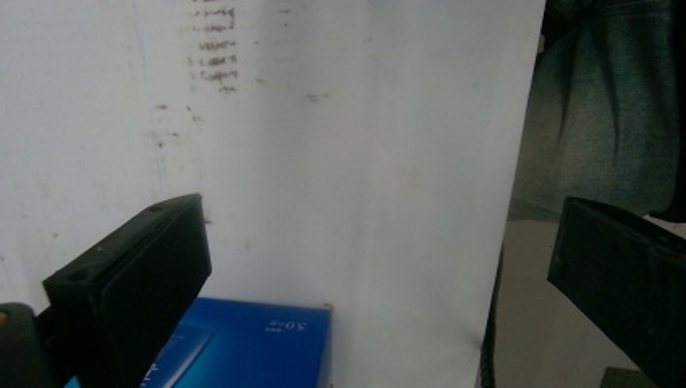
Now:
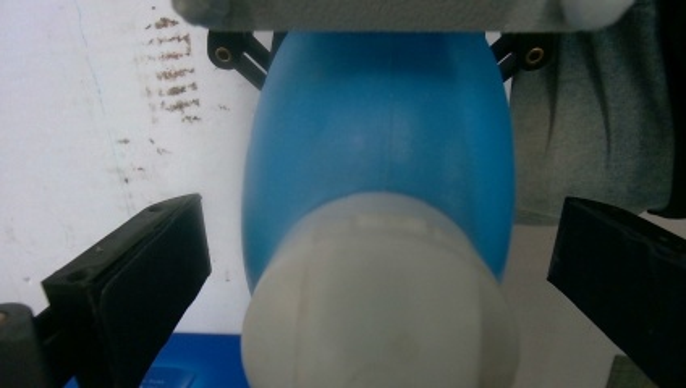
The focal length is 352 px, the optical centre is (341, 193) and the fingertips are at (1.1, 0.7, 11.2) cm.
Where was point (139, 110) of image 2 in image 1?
[180, 78]
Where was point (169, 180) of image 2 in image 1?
[201, 147]
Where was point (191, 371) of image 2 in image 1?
[210, 330]
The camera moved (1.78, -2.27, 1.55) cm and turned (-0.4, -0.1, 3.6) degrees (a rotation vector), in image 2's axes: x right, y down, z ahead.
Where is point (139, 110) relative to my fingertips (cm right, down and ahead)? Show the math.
In image 1: (180, 78)
Lens distortion: small
Without the rotation = (180, 78) rotated by (0.4, 0.1, -3.6) degrees = (173, 86)
Parallax in x = 173 - 139 = 34 px
Pixels from centre = 173 - 341 = -168 px
Depth = (focal length × move right - pixels from centre × move ahead) / parallax = (352 × 1.78 - (-168) × 1.55) / 34 = (626.56 - (-260.4)) / 34 = 886.96 / 34 = 26.1 cm
Right of the camera = (x - centre x) × depth / focal length = (139 - 341) × 26.1 / 352 = -15.0 cm
Down from the camera = (y - centre y) × depth / focal length = (110 - 193) × 26.1 / 352 = -6.2 cm
From the fingertips = (right, down, depth) - fingertips = (-15.0, -6.2, 26.1) - (1.1, 0.7, 11.2) = (-16.1, -6.9, 14.9) cm
If I closed now, would that point be between the fingertips? no
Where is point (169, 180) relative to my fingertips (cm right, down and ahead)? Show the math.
In image 1: (201, 147)
Lens distortion: small
Without the rotation = (201, 147) rotated by (0.4, 0.1, -3.6) degrees = (199, 153)
Parallax in x = 199 - 169 = 30 px
Pixels from centre = 199 - 341 = -142 px
Depth = (focal length × move right - pixels from centre × move ahead) / parallax = (352 × 1.78 - (-142) × 1.55) / 30 = (626.56 - (-220.1)) / 30 = 846.66 / 30 = 28.2 cm
Right of the camera = (x - centre x) × depth / focal length = (169 - 341) × 28.2 / 352 = -13.8 cm
Down from the camera = (y - centre y) × depth / focal length = (180 - 193) × 28.2 / 352 = -1.0 cm
From the fingertips = (right, down, depth) - fingertips = (-13.8, -1.0, 28.2) - (1.1, 0.7, 11.2) = (-14.9, -1.7, 17.0) cm
If I closed now, would that point be between the fingertips? no
